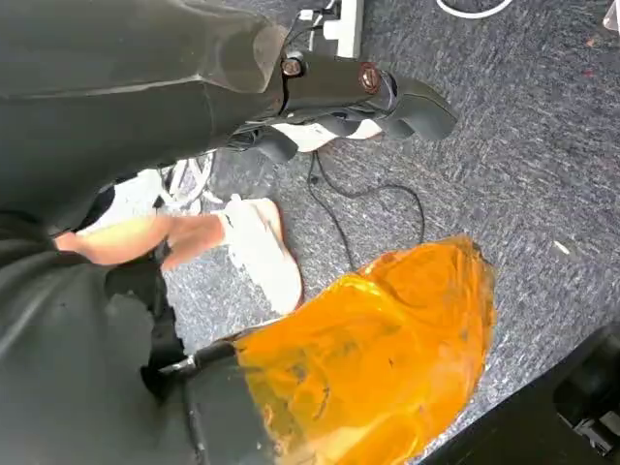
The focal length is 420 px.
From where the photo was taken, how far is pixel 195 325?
3.899 ft

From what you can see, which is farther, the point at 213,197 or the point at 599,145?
the point at 213,197

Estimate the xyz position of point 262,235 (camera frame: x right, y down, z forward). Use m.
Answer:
(-0.100, 0.007, 0.905)

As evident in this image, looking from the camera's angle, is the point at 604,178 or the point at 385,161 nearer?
the point at 604,178

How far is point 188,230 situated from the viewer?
78.0 centimetres

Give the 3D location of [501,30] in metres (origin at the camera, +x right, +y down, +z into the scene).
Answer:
(0.293, -0.309, 0.607)

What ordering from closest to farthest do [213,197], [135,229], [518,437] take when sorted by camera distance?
1. [518,437]
2. [135,229]
3. [213,197]

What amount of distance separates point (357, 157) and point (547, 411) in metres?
0.69

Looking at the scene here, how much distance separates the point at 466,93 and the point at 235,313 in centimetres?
73.3

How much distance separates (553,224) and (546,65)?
22.6cm

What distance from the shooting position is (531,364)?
1.834 feet

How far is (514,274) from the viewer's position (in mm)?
579

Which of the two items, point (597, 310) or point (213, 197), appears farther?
point (213, 197)

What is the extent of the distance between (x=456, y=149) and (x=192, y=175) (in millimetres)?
772

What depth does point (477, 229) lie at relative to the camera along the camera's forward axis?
0.62 metres

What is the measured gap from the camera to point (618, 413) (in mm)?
174

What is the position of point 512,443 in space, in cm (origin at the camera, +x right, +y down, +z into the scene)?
(7.1, 7.4, 13.7)

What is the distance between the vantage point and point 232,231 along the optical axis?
34.55 inches

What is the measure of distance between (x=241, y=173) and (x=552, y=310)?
772mm

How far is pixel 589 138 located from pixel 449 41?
28.3 cm

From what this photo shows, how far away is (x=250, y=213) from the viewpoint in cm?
90.2

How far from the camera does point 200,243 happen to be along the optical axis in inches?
31.53

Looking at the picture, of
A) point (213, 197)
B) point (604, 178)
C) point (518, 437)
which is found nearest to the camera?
point (518, 437)
